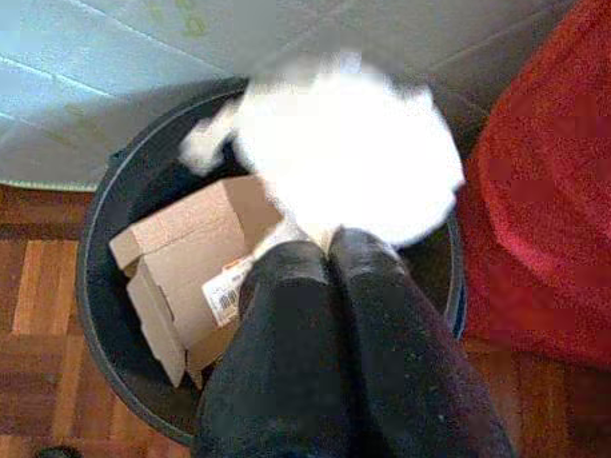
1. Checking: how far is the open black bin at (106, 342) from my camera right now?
40.8 centimetres
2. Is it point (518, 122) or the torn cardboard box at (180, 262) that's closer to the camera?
point (518, 122)
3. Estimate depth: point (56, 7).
38.9 centimetres
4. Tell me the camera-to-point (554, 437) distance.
67.0 centimetres
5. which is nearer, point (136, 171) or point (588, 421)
point (136, 171)
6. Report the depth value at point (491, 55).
42.4 centimetres
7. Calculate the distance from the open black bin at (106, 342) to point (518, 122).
33.3 centimetres
